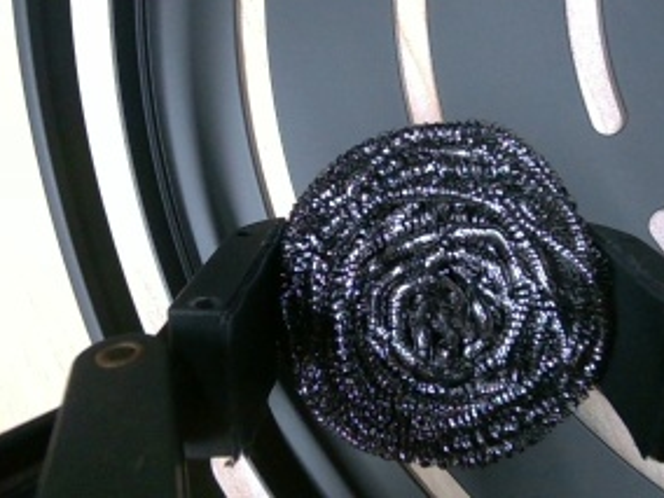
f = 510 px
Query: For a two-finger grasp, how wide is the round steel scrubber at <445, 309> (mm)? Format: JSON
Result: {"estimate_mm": 45}
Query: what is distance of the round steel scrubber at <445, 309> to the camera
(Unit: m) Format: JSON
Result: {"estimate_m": 0.066}
